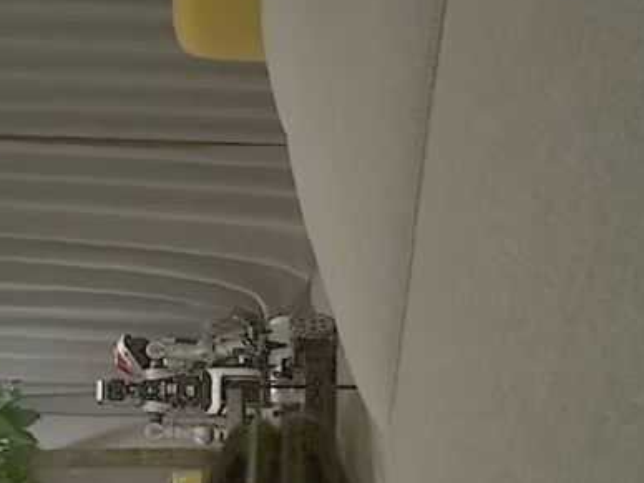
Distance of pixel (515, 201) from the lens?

~0.312 m

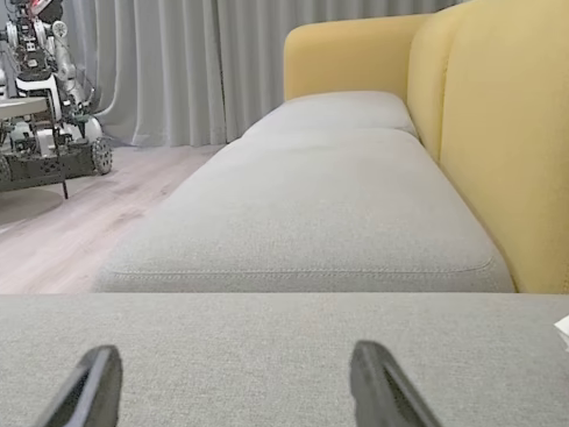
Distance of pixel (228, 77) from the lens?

~4.021 m

